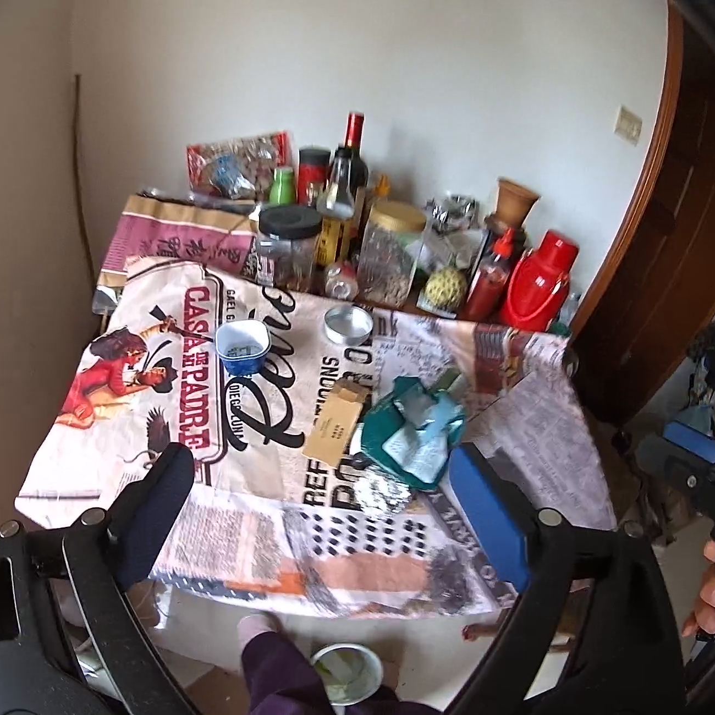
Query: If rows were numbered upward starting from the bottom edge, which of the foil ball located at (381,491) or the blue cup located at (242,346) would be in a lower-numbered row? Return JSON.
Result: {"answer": "the foil ball"}
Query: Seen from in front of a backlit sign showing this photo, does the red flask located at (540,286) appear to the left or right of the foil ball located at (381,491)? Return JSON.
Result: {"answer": "right"}
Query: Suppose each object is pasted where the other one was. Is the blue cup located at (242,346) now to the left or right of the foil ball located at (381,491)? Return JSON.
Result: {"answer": "right"}
